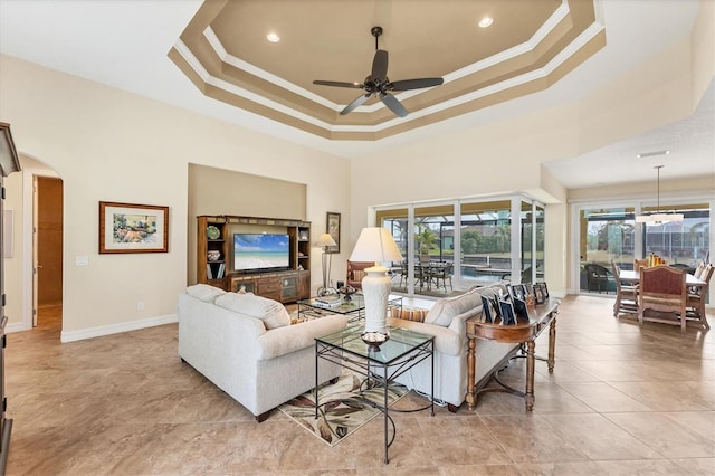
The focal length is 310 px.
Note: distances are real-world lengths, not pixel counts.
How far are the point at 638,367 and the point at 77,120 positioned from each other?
740 cm

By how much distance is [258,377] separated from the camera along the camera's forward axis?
7.46 feet

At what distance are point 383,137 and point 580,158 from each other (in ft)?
11.4

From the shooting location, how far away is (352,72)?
4.85 metres

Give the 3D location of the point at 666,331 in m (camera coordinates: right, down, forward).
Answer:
(4.63, 1.40, 4.63)

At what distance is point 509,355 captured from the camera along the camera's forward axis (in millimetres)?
3225

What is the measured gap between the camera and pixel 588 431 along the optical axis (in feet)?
7.30

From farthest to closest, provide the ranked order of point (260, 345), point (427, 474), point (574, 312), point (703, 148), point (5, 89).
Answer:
point (574, 312)
point (703, 148)
point (5, 89)
point (260, 345)
point (427, 474)

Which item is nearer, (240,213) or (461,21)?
(461,21)

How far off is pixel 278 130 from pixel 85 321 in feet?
14.1

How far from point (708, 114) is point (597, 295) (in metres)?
5.34

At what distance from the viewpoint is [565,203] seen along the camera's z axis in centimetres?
759

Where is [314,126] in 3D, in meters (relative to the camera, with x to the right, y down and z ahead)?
(-0.87, -2.26, 6.27)

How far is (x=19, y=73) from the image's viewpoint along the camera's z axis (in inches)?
146

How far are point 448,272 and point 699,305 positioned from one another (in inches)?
150

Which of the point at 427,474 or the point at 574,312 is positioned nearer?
the point at 427,474

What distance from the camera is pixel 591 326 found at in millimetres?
4867

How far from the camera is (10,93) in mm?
3650

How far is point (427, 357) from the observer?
2.41 metres

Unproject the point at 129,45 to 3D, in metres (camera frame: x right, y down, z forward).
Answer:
(-2.56, -2.16, 3.46)

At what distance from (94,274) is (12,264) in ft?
4.38

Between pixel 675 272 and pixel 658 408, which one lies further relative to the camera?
pixel 675 272

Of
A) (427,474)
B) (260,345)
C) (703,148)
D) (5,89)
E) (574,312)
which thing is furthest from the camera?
(574,312)
